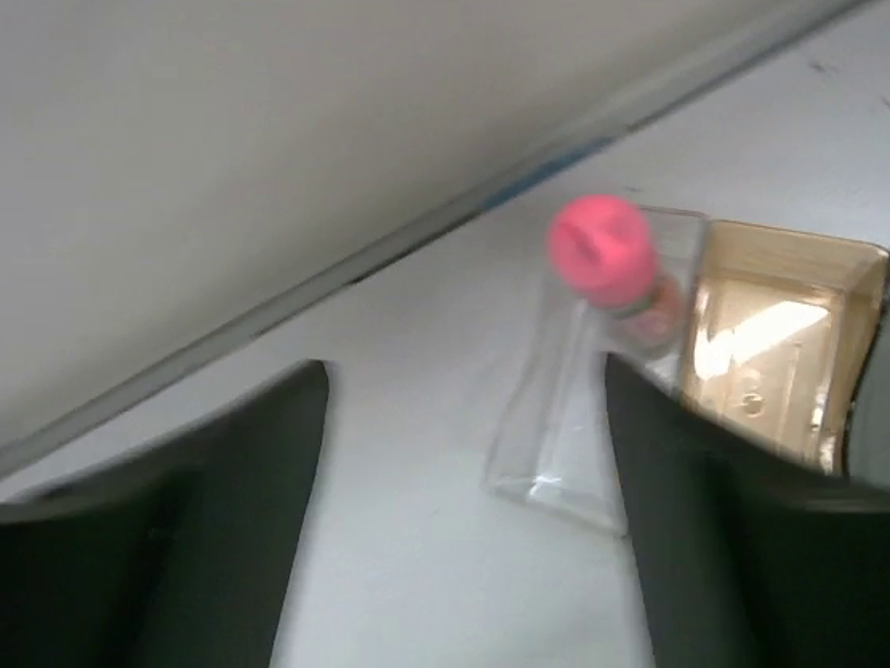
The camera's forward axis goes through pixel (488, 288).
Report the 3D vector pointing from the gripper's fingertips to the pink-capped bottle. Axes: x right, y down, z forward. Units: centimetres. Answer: (5.1, -3.2, 10.3)
